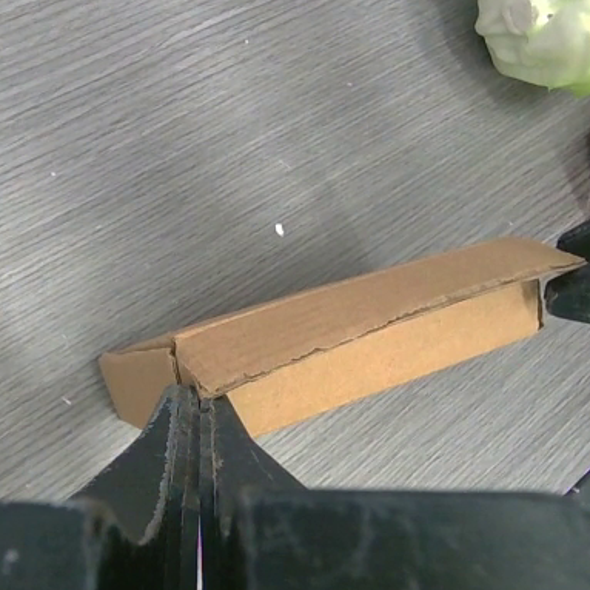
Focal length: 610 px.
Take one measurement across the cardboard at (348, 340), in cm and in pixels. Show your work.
Actual span ≈ 14.0 cm
Edge pixels: (119, 413), (538, 281)
Span in pixels = √((538 - 119)² + (413 - 281)²) = 439 px
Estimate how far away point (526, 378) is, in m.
0.304
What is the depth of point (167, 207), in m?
0.244
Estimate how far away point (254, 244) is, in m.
0.257
